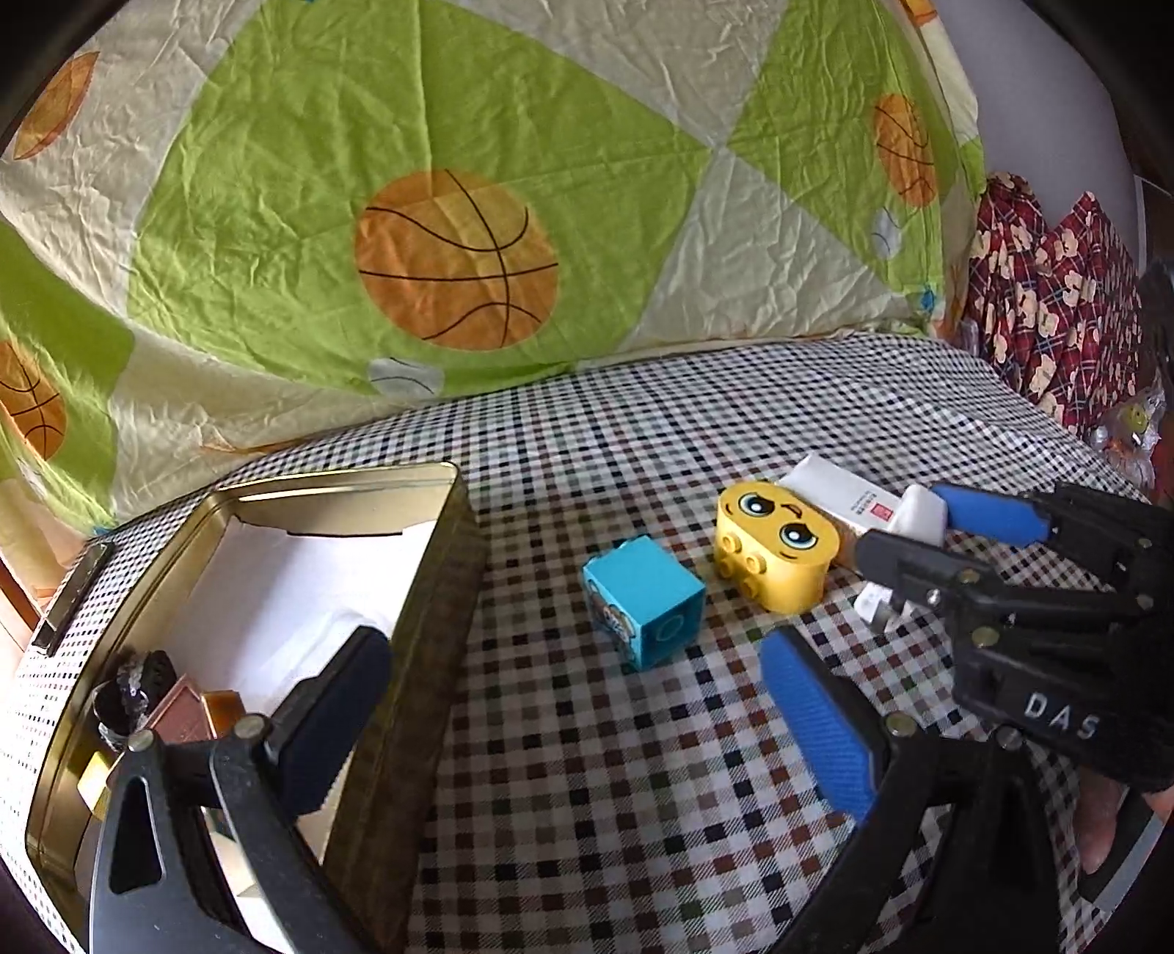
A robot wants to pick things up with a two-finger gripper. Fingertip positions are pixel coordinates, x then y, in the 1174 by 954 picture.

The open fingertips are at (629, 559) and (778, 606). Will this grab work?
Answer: No

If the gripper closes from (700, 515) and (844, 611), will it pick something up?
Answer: Yes

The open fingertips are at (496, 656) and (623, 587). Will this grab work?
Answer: No

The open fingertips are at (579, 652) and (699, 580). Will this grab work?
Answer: Yes

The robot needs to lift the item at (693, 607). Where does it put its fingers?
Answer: [[544, 635], [697, 558]]

